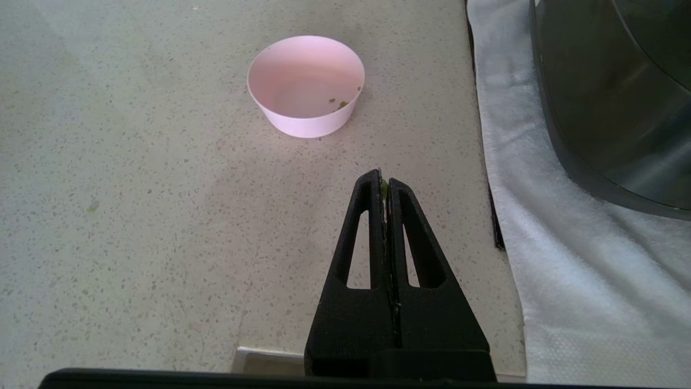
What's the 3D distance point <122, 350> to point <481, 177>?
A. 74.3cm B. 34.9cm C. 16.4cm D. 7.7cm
B
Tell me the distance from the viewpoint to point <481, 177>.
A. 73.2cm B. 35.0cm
B
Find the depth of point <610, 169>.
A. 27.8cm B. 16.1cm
A
